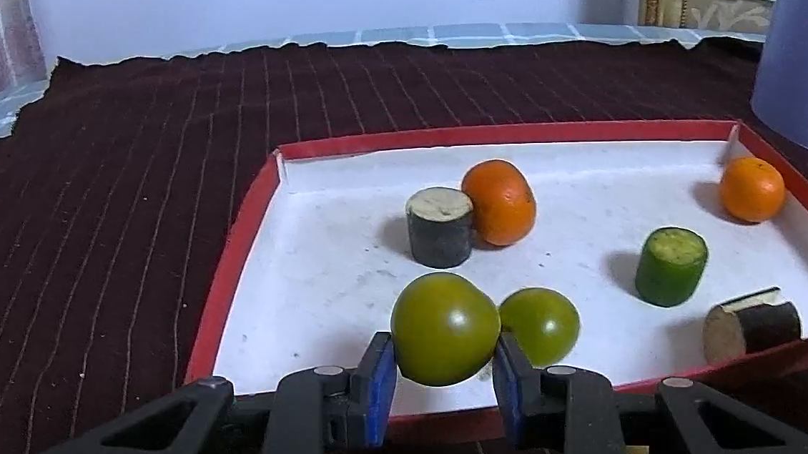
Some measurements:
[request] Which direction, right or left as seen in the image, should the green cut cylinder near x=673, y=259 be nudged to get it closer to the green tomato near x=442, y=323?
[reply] left
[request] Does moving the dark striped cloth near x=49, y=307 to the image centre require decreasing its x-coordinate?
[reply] no
